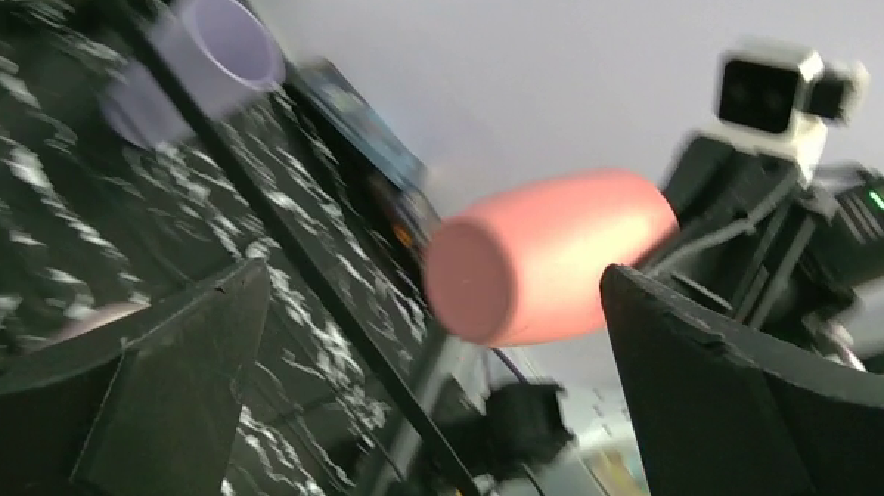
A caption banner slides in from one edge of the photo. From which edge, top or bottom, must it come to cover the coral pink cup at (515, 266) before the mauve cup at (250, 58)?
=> bottom
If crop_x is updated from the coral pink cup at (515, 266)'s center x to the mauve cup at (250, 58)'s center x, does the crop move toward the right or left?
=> left
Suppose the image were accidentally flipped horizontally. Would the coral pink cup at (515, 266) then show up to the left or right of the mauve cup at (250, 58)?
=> left
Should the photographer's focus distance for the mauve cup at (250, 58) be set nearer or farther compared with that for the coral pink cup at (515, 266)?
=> farther
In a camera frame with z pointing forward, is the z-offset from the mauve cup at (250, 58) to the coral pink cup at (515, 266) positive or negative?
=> negative
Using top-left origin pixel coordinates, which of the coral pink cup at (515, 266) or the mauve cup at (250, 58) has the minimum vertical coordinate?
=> the mauve cup
